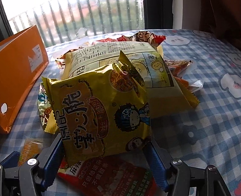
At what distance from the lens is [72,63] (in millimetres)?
177

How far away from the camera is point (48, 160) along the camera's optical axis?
6.9cm

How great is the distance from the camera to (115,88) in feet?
0.33

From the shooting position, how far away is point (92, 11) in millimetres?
1574

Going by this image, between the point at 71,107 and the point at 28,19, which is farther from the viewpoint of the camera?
the point at 28,19

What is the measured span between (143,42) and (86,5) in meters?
1.88

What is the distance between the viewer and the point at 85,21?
1671 mm

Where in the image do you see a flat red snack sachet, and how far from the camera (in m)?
(116, 185), 0.103 m

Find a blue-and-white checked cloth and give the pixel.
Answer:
(221, 122)

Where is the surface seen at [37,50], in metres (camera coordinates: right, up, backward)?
(-0.191, 0.116, -0.248)

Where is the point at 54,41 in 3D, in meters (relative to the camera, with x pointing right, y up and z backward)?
(-1.059, 0.946, -1.794)

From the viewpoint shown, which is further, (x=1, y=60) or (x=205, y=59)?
(x=205, y=59)

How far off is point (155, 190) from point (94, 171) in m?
0.06

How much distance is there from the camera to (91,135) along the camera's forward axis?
0.10 metres

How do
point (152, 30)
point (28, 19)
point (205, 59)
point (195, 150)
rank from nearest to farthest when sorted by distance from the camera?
point (195, 150) → point (205, 59) → point (152, 30) → point (28, 19)

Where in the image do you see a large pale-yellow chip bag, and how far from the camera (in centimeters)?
(126, 62), 10.6 centimeters

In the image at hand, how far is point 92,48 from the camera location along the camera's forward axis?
0.583 ft

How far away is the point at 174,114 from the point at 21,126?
0.784 feet

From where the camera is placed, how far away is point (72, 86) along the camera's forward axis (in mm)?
99

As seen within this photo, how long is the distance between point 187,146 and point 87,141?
0.12 meters
